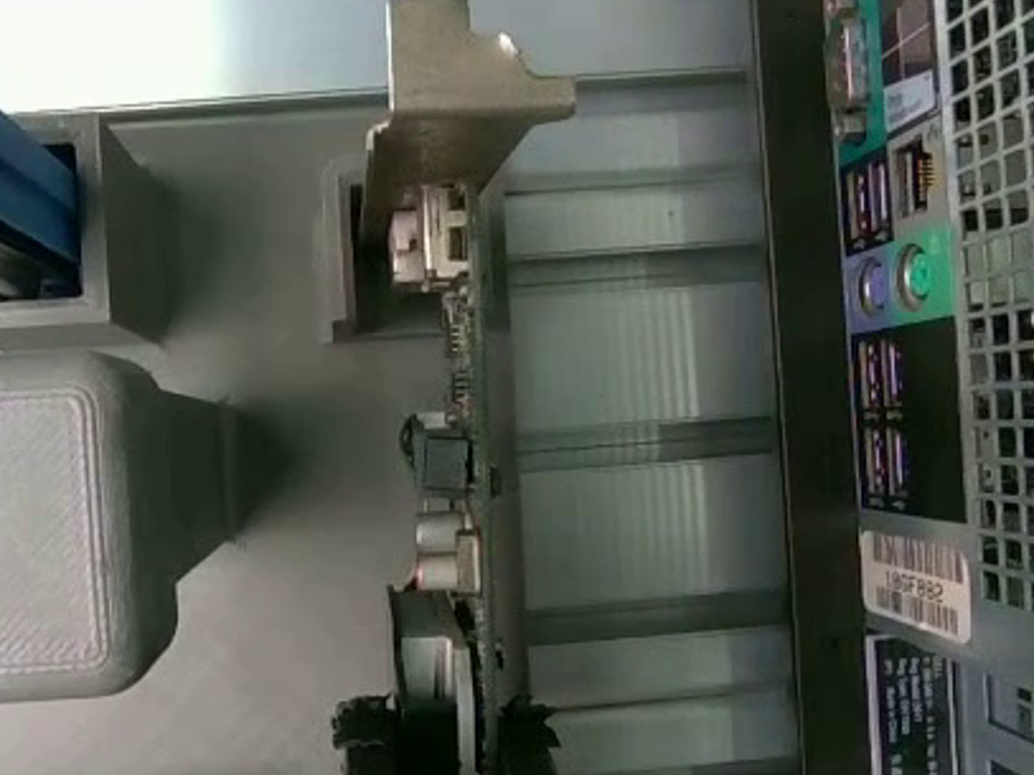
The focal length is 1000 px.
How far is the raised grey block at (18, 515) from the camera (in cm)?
8.2
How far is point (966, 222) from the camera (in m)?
0.169
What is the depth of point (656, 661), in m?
0.229
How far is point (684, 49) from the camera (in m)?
0.224
